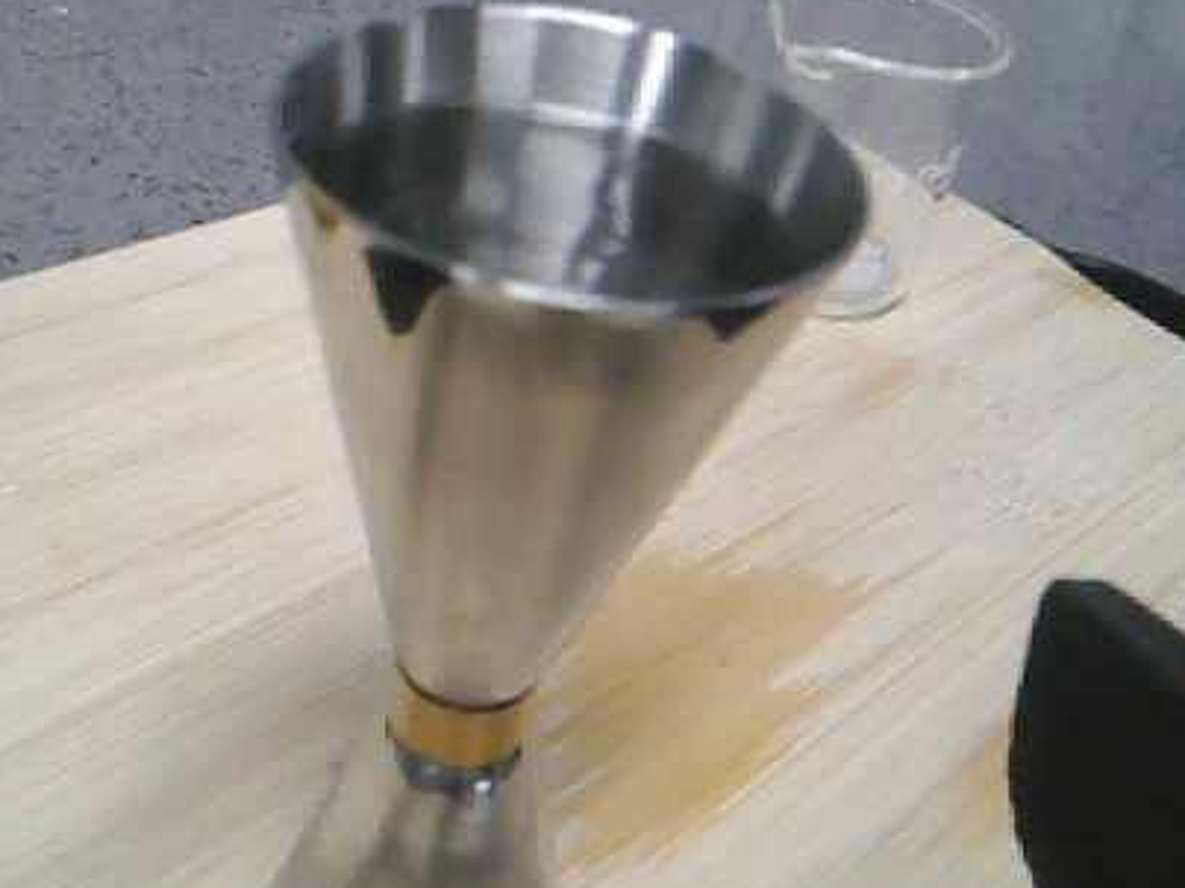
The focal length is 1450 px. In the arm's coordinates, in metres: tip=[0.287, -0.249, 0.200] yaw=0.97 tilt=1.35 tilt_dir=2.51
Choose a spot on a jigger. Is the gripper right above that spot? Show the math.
Jigger: at (568, 227)
Spot straight below the gripper: (511, 666)
Error right in the image ≈ 0.001 m
Error up in the image ≈ 0.034 m
Image right, in the arm's axes = (cos(yaw), sin(yaw)) = (cos(0.97), sin(0.97)) = (0.565, 0.825)
Image up, in the arm's axes = (-sin(yaw), cos(yaw)) = (-0.825, 0.565)
Move = error right × image right + error up × image up = 0.001 × (0.565, 0.825) + 0.034 × (-0.825, 0.565) = (-0.027, 0.020) m
New position = tip + move = (0.287, -0.249) + (-0.027, 0.020) = (0.260, -0.229) m
Length of the move = √((-0.027)² + 0.020²) = 0.034 m
Lined up (within 0.02 m)? 0.034 ≥ 0.02, so no
